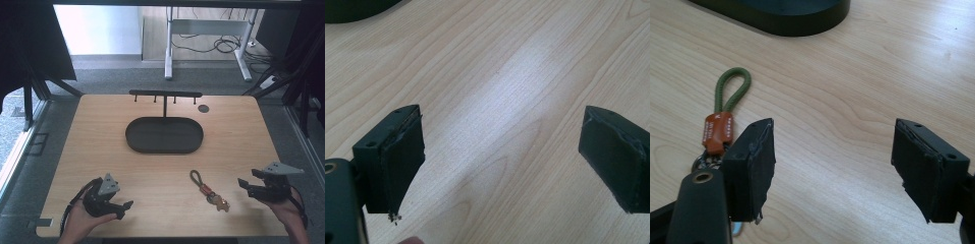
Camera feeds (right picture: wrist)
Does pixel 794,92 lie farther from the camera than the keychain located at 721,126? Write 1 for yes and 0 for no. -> 1
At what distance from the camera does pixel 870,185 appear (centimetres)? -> Roughly 17.8 centimetres.
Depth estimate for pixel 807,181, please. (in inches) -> About 7.1 inches from the camera.
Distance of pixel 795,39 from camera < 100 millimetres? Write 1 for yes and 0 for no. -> 0
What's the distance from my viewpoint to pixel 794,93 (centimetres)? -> Pixel 794,93 sits about 23.1 centimetres away.
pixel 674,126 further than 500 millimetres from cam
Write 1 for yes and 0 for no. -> 0
